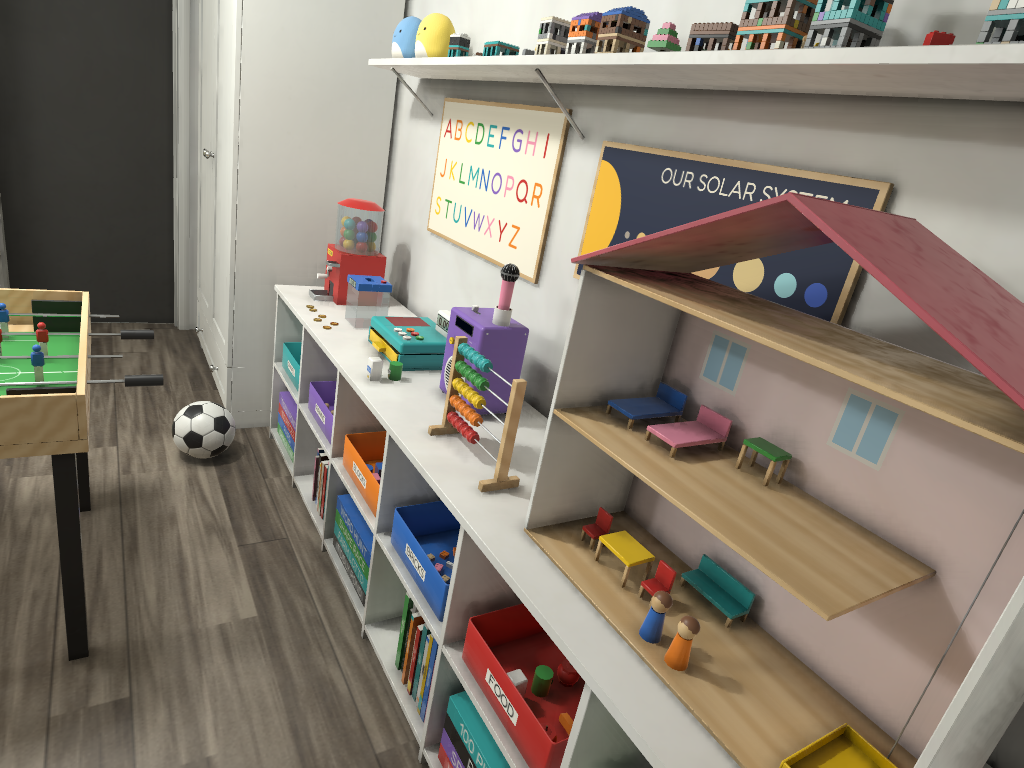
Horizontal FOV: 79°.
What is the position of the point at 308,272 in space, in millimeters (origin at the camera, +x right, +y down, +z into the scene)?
(-828, -454, 2544)

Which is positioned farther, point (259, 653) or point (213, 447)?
point (213, 447)

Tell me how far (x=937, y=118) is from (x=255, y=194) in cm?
215.3

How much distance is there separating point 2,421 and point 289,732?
0.884m

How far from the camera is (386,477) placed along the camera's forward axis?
5.026ft

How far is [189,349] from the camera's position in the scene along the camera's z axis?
10.973 feet

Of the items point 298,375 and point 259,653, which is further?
point 298,375

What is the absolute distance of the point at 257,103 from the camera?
2218mm

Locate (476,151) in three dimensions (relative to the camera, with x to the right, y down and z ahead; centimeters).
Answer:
(-11.0, -71.9, 193.3)

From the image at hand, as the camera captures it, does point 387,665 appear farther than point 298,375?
No

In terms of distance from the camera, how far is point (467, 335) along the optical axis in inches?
61.27

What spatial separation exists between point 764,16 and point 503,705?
1.240 m

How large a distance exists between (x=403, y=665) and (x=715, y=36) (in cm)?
150.2

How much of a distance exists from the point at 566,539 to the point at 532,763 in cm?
37.0

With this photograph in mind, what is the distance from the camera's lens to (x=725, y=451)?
1026mm

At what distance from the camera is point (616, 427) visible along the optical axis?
103.5cm

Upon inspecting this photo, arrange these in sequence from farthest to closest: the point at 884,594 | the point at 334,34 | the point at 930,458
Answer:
the point at 334,34 → the point at 930,458 → the point at 884,594

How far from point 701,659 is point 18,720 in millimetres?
1420

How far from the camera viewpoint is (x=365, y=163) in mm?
2490

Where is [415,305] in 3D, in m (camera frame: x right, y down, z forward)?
(-0.369, -0.300, 2.392)

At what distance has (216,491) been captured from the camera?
2.209 metres

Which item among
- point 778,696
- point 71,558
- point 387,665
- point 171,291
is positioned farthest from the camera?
point 171,291

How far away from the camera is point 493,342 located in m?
1.522
